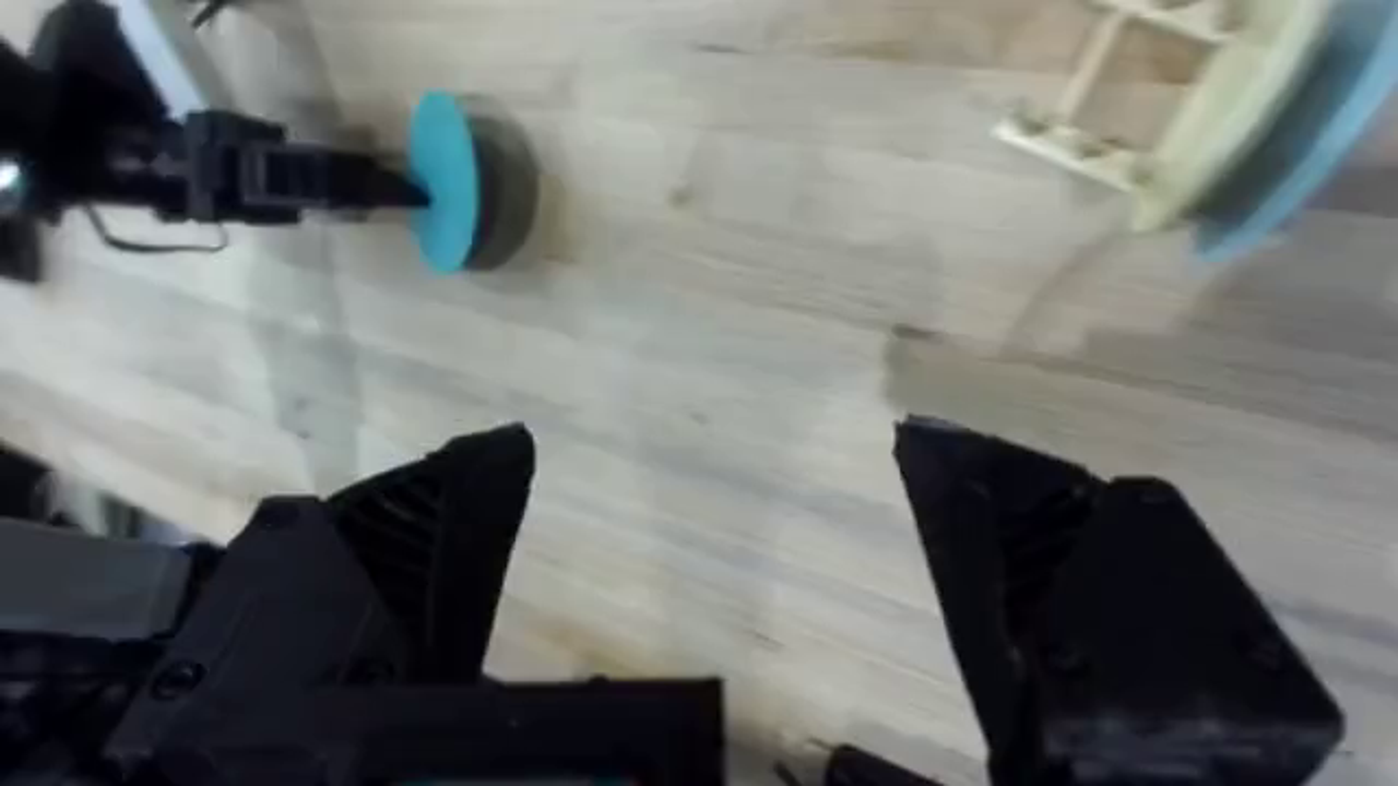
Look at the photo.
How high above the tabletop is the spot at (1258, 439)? Approx. 0.0 cm
